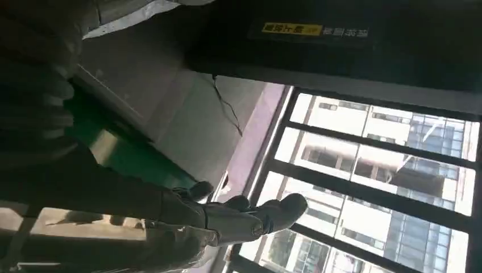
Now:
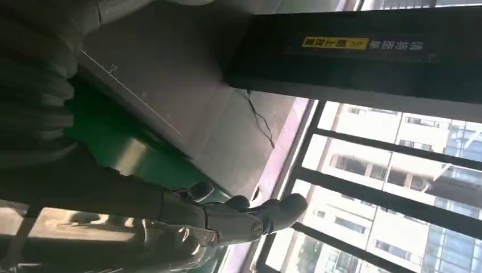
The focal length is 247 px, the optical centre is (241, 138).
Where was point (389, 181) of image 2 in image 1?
[356, 172]
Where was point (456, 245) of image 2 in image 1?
[414, 230]
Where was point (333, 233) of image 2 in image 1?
[305, 223]
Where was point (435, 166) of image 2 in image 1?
[397, 158]
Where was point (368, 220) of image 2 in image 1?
[336, 209]
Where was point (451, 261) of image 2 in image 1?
[409, 244]
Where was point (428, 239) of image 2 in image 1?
[390, 225]
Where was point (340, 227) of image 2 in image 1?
[312, 217]
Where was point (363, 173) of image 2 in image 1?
[333, 165]
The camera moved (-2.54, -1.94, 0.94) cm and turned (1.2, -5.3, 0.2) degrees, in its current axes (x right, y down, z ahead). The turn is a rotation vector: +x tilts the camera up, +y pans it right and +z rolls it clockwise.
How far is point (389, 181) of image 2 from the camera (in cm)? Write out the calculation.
Same point in image 1: (356, 172)
Lens distortion: small
Corrected for the turn = (356, 172) rotated by (-1.2, 5.3, -0.2) degrees = (386, 179)
Shift in x = 386 - 389 = -3 px, too small to triangulate
Depth by eye: about 248.9 cm
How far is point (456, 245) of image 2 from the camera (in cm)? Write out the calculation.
Same point in image 1: (414, 230)
Lens distortion: small
Corrected for the turn = (414, 230) rotated by (-1.2, 5.3, -0.2) degrees = (453, 242)
Shift in x = 453 - 456 = -3 px, too small to triangulate
Depth by eye: about 206.5 cm
